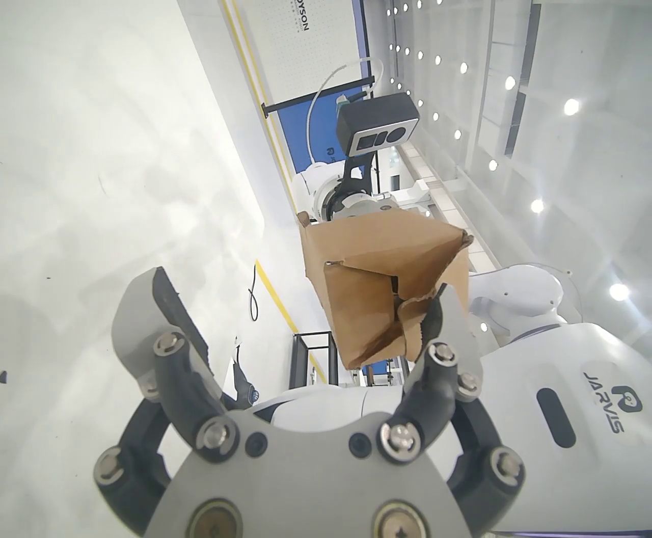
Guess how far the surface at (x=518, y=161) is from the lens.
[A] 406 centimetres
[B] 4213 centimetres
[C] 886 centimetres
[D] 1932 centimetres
A
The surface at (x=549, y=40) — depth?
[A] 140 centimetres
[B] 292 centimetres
B
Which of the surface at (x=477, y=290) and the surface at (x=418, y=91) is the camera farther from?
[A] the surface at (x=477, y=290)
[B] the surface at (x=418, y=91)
B
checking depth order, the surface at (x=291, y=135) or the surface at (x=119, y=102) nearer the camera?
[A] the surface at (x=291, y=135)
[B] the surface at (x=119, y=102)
B
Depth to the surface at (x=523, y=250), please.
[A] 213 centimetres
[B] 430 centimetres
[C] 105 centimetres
B
